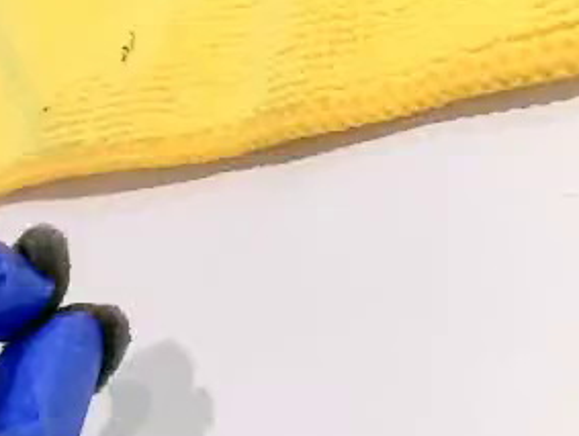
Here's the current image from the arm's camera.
**Question:** How far does the camera sit from the spot at pixel (103, 41)?
**Answer:** Roughly 194 mm.

**Question:** Between the spot at pixel (144, 434) and the spot at pixel (520, 426), what's the distance?
**Answer:** Looks like 67 mm.

**Question:** Compare the spot at pixel (142, 62) with the spot at pixel (303, 308): which one is closer to the camera?
**Answer:** It looks like the spot at pixel (303, 308) is nearer.

**Question:** depth check: the spot at pixel (520, 426) vs the spot at pixel (354, 181), which is farther
**Answer:** The farther one is the spot at pixel (354, 181).

**Question:** Kindly provide the distance between the spot at pixel (162, 277) and the spot at pixel (303, 308).
**Answer:** It's about 32 mm.

**Question:** From the spot at pixel (103, 41), how far is the spot at pixel (354, 181)?
**Answer:** Approximately 74 mm.

**Question:** please estimate depth for the spot at pixel (162, 277)
**Answer:** Looks like 169 mm.

